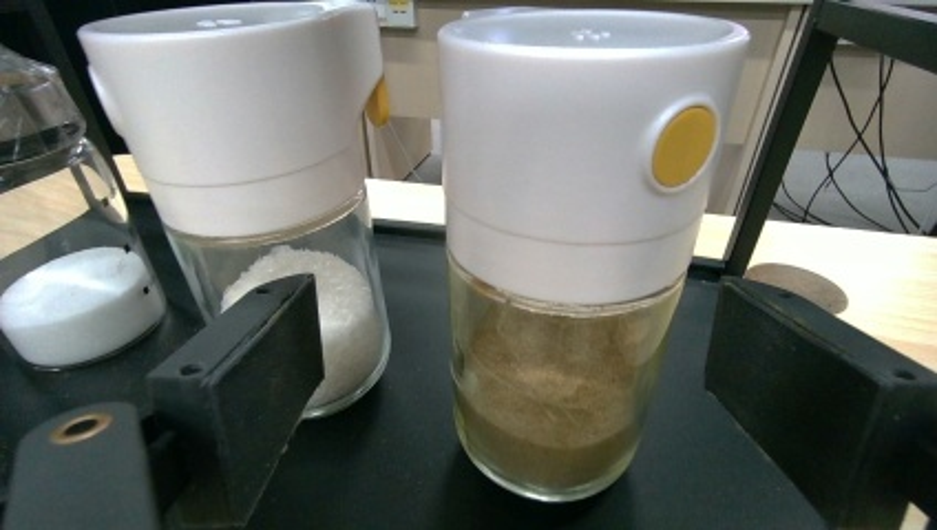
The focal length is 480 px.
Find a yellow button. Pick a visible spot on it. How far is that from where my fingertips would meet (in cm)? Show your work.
Where the fingertips would meet: at (505, 293), depth ~ 11.2 cm
Yellow button: at (688, 135), depth ~ 8.1 cm
Ahead = object depth - fingertip depth = 8.1 - 11.2 = -3.1 cm
Right of the fingertips ~ 2.9 cm
Down from the fingertips ~ -2.9 cm
Distance = sqrt(ahead**2 + right**2 + down**2) = sqrt((-3.1)**2 + 2.9**2 + (-2.9)**2) = 5.1 cm
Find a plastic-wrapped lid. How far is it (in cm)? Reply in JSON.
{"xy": [40, 115], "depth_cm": 16.1}
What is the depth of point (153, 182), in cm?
12.1
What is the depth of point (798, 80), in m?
0.192
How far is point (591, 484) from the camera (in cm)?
13.8
